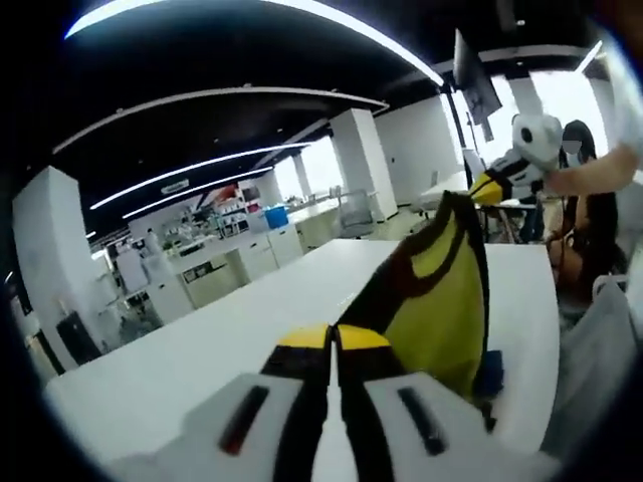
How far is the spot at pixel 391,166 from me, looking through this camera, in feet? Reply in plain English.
Looks like 16.9 ft.
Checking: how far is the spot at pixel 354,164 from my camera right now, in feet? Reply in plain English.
The depth is 14.9 ft.
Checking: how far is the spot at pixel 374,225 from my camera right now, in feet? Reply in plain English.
Its depth is about 9.3 ft.
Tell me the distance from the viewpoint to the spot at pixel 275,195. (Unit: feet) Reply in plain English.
I'd say 20.9 ft.
